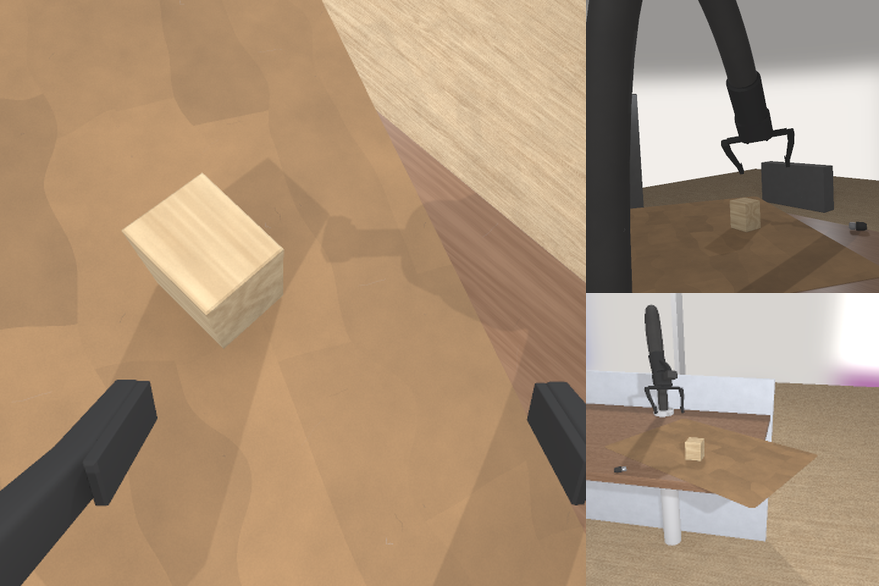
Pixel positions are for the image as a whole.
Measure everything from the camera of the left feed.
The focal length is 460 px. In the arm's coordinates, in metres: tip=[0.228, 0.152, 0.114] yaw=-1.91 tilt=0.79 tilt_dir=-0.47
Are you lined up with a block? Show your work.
Block: at (210, 257)
Going straight down, the gripper lands at: (308, 433)
Error right in the picture ≈ -0.046 m
Error up in the picture ≈ 0.067 m
Picture right, in the arm's axes = (cos(yaw), sin(yaw)) = (cos(-1.91), sin(-1.91)) = (-0.333, -0.943)
Picture up, in the arm's axes = (-sin(yaw), cos(yaw)) = (0.943, -0.333)
Move = error right * picture right + error up * picture up = -0.046 * (-0.333, -0.943) + 0.067 * (0.943, -0.333) = (0.078, 0.021) m
New position = tip + move = (0.228, 0.152) + (0.078, 0.021) = (0.306, 0.173) m
Distance to move = sqrt(0.078^2 + 0.021^2) = 0.081 m
Lined up (within 0.02 m)? 0.081 >= 0.02, so no
